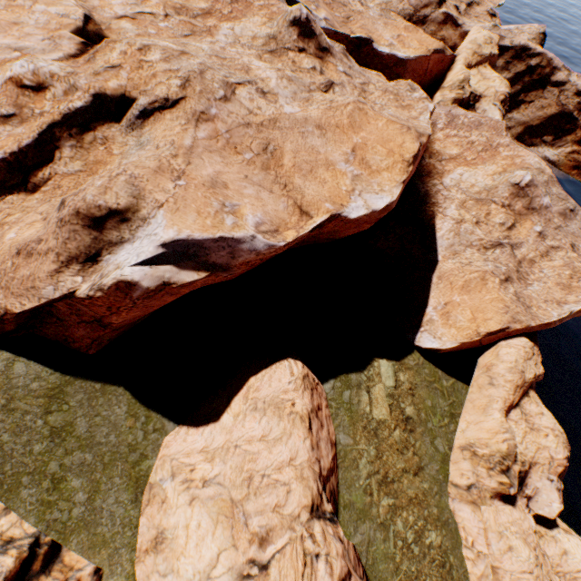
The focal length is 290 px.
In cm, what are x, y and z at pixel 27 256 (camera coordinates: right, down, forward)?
(-1134, -147, 1254)

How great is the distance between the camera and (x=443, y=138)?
3412cm

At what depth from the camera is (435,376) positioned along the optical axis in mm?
23688

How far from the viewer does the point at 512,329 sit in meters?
22.7

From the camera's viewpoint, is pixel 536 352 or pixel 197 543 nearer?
pixel 197 543

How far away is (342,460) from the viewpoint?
1736 cm

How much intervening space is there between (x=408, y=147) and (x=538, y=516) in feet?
90.5

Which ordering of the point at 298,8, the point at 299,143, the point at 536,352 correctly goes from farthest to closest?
the point at 298,8 → the point at 536,352 → the point at 299,143

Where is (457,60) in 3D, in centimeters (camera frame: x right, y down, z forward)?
(2378, -3285, 4147)

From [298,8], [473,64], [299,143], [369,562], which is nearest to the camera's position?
[369,562]

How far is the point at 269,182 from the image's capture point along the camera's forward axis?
18.0 m

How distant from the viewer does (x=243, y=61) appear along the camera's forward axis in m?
24.7

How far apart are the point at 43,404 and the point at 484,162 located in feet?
138

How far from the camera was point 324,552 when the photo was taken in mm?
11969

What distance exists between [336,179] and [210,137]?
8.27 metres

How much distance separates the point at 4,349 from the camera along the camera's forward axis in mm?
13117

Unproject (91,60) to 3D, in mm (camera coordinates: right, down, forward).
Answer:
(-12615, -14569, 18391)

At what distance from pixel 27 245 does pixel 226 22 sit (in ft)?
96.2

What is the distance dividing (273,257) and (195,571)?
17461 mm

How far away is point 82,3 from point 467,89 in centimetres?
4421

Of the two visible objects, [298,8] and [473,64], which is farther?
[473,64]

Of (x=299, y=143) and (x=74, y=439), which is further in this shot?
(x=299, y=143)

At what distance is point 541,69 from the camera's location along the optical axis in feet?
151
